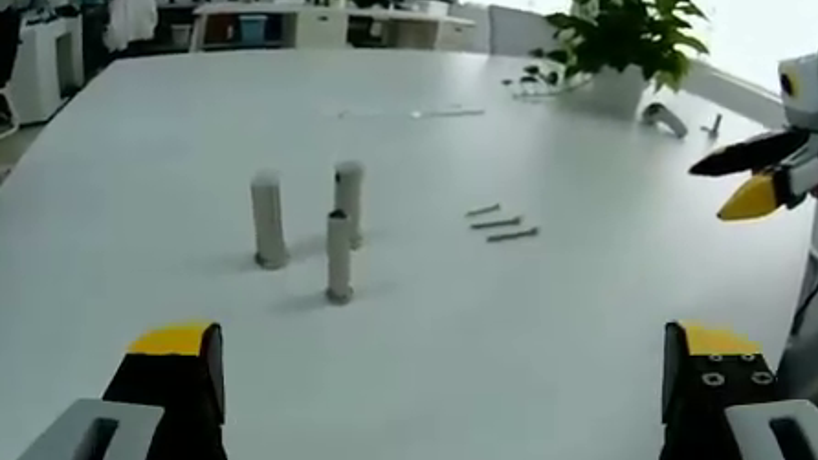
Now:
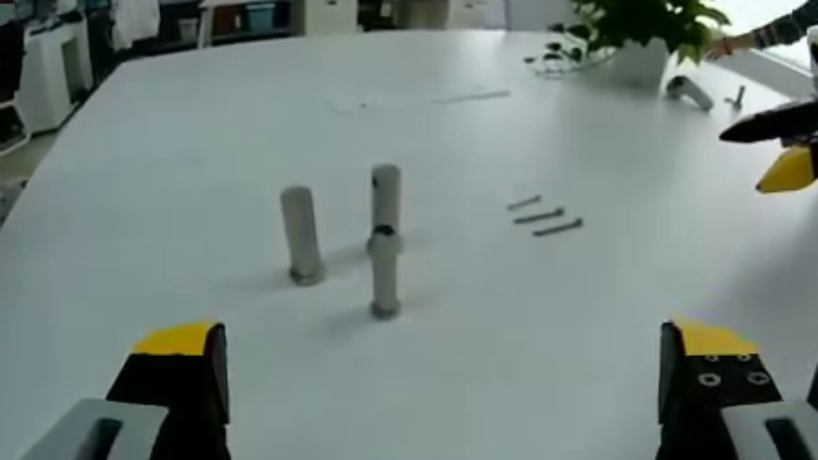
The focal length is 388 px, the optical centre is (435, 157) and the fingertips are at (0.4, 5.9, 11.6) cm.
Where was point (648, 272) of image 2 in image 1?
[601, 281]
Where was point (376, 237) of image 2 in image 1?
[331, 222]
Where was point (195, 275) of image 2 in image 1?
[168, 257]
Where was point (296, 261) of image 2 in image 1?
[261, 247]
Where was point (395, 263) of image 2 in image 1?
[349, 253]
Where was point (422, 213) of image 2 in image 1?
[385, 214]
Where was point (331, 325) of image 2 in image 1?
[289, 306]
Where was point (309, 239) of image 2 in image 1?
[274, 228]
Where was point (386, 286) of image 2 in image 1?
[339, 274]
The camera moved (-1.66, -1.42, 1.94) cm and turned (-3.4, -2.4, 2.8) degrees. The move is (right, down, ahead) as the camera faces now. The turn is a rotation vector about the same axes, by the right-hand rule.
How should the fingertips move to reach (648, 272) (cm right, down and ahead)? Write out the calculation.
In image 1: (601, 281)
Lens distortion: too large to triangulate
Depth ≈ 26.6 cm
Right of the camera ≈ 17.0 cm
Down from the camera ≈ 9.1 cm
Offset = (right, down, depth) − fingertips = (17.0, 9.1, 26.6) − (0.4, 5.9, 11.6) = (16.6, 3.2, 15.0) cm
Is that point where the fingertips would close? no
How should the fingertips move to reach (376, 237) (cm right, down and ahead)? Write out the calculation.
In image 1: (331, 222)
Lens distortion: small
Corrected for the turn = (331, 222) rotated by (3.4, 2.4, -2.8) degrees = (352, 203)
Parallax in y = 203 − 237 = -34 px
Pixels from centre = 203 − 157 = 46 px
Depth = (focal length × move down − pixels from centre × move ahead) ÷ parallax = (388 × (-1.42) − 46 × 1.94) ÷ (-34) = (-550.96 − 89.24) ÷ (-34) = -640.2 ÷ (-34) = 18.8 cm
Right of the camera = (x − centre x) × depth ÷ focal length = (376 − 435) × 18.8 ÷ 388 = -2.9 cm
Down from the camera = (y − centre y) × depth ÷ focal length = (237 − 157) × 18.8 ÷ 388 = 3.9 cm
Offset = (right, down, depth) − fingertips = (-2.9, 3.9, 18.8) − (0.4, 5.9, 11.6) = (-3.3, -2.0, 7.2) cm
Is that point where the fingertips would close? no
